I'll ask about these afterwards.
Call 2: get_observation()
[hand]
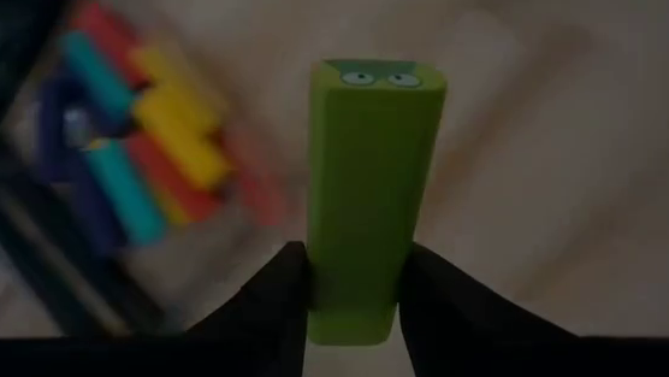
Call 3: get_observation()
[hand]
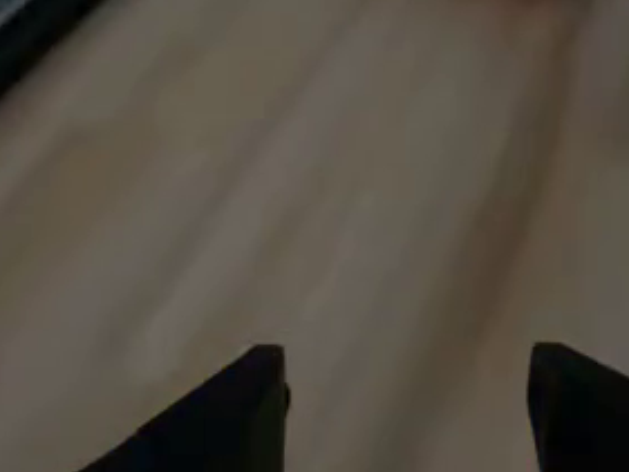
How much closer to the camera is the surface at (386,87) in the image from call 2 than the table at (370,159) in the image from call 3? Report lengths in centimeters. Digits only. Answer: 31.8
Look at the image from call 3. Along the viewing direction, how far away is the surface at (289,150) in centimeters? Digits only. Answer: 38.6
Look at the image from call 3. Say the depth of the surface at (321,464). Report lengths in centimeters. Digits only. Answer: 30.1
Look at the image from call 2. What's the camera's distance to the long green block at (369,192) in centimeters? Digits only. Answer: 8.1
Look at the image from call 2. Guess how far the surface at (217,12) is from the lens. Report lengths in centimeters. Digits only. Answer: 28.1
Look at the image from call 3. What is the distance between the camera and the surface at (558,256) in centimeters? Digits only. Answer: 36.7
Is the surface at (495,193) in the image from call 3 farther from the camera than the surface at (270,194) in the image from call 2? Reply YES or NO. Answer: YES.
